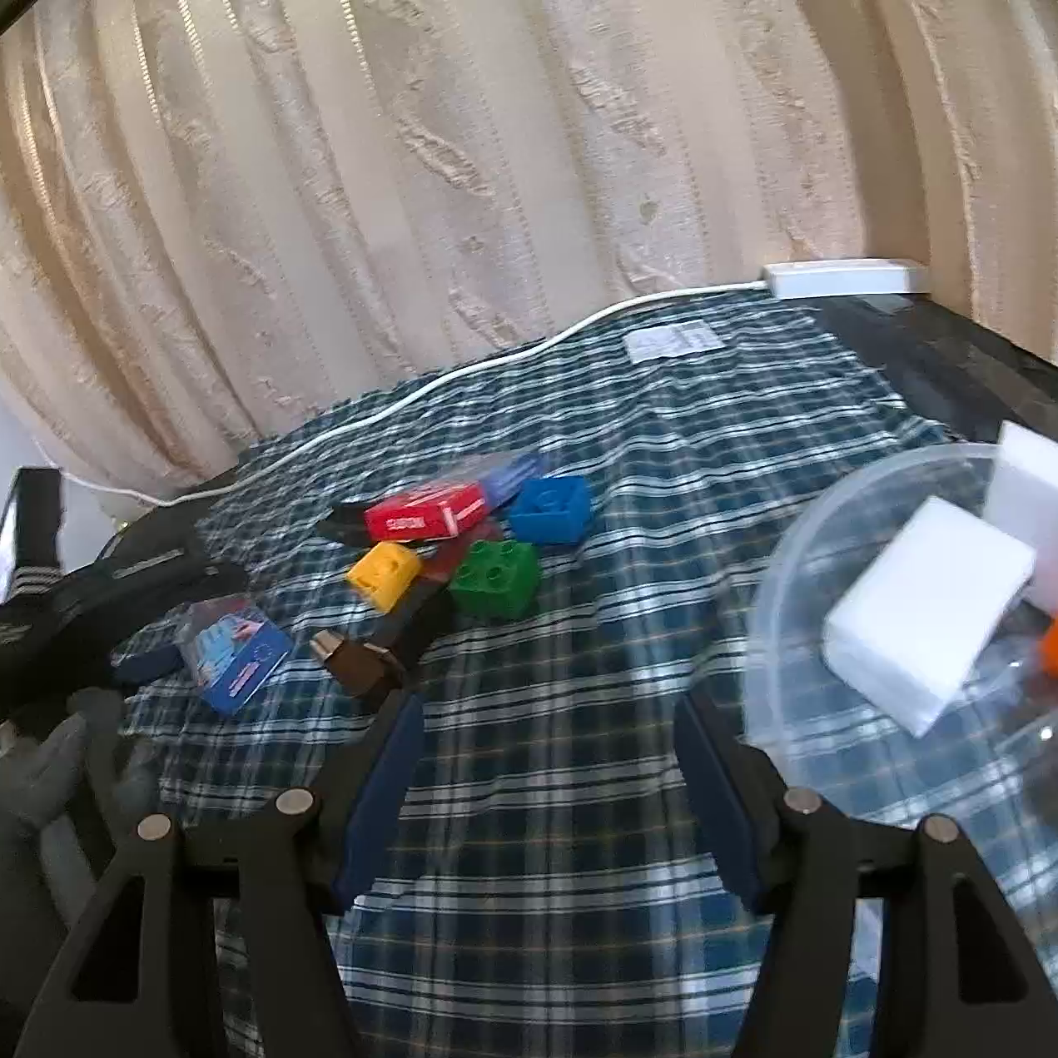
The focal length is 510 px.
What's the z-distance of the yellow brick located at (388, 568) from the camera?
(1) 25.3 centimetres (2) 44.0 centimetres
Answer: 1
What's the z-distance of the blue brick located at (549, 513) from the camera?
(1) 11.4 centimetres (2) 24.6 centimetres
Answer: 2
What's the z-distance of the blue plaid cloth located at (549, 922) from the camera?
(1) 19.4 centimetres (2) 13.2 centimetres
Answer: 2
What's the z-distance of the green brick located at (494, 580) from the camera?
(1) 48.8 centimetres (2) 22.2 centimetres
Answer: 2
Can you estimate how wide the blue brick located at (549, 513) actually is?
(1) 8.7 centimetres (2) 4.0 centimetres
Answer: 2
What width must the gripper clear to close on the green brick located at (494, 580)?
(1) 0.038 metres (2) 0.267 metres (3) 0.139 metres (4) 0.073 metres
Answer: 1
